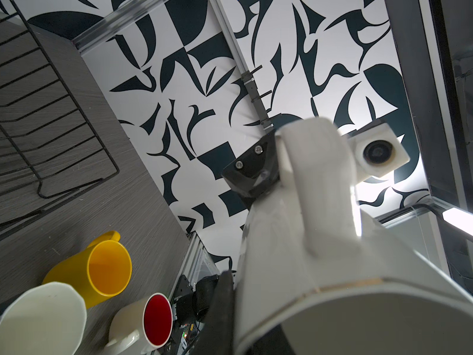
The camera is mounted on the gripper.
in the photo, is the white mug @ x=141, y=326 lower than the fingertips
Yes.
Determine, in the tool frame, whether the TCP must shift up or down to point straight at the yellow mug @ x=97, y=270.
In the gripper's frame, the vertical direction toward the yellow mug @ x=97, y=270 is down.
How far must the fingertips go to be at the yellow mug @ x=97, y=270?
Roughly 38.5cm.
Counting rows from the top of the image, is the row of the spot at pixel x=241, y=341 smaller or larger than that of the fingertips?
The row number is larger for the spot at pixel x=241, y=341.
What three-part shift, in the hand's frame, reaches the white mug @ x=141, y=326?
Move the gripper 17.0cm to the left, 29.5cm down and 13.5cm forward.
